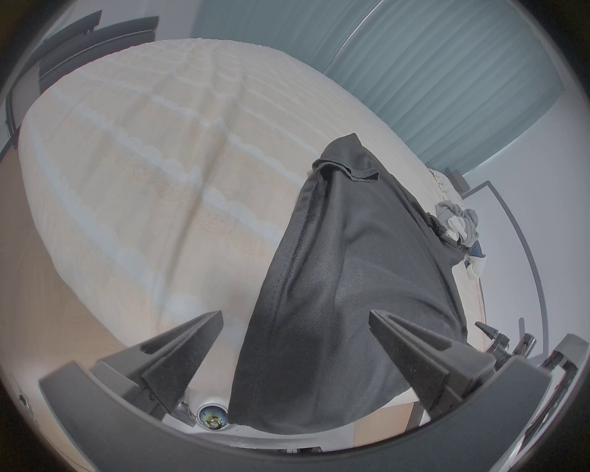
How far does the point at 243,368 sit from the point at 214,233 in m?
0.091

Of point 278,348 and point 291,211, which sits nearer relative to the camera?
point 278,348

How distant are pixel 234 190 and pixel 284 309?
10.1 cm

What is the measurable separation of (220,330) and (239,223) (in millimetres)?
76

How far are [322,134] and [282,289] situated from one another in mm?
266

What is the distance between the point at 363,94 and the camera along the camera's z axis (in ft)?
3.389

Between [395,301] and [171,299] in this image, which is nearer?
[171,299]

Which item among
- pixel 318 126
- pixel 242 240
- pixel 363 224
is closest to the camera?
pixel 242 240

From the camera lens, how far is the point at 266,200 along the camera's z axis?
138mm

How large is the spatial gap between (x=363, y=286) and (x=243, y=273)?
0.360 ft

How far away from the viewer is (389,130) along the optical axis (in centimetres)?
81.3

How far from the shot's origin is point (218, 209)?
11.4 cm

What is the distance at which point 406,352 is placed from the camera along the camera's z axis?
5.2cm

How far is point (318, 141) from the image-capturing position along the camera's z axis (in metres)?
0.232

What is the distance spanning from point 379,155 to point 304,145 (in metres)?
0.282

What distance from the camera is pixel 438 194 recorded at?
2.526ft

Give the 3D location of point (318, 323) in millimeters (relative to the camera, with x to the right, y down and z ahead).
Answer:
(17, 62, 103)

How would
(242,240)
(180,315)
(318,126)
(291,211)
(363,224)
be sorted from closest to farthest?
1. (180,315)
2. (242,240)
3. (291,211)
4. (363,224)
5. (318,126)

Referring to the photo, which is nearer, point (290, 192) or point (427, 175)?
point (290, 192)

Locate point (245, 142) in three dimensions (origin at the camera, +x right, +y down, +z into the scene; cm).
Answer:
(-5.4, -10.3, 15.7)

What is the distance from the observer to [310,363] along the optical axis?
92mm

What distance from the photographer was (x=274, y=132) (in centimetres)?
18.8

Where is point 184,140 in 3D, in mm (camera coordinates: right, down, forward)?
(-107, -93, 122)
